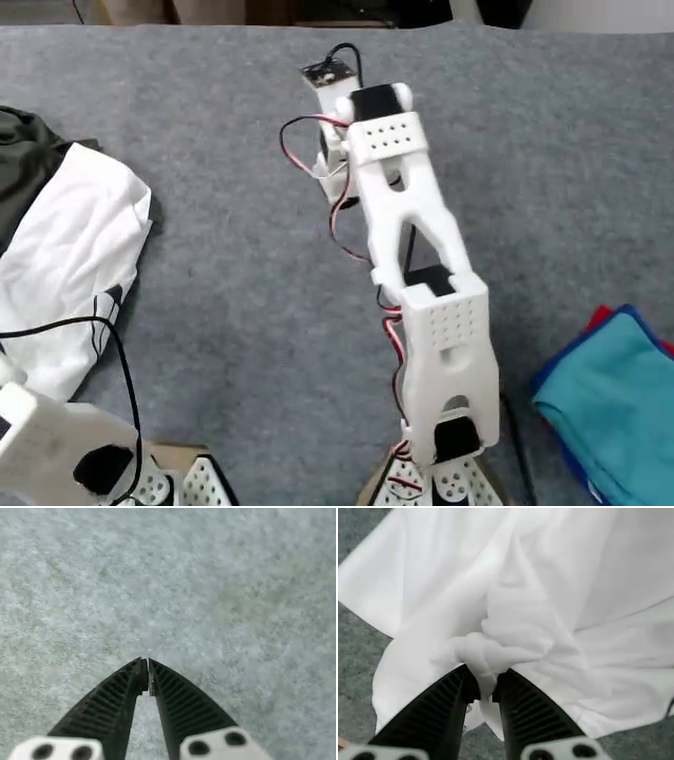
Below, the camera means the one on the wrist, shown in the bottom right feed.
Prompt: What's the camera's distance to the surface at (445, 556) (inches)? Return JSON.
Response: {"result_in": 4.9}

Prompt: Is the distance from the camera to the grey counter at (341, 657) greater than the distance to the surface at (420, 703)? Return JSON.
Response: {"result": true}

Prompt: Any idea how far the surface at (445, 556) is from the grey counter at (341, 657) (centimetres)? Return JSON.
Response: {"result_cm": 9.9}

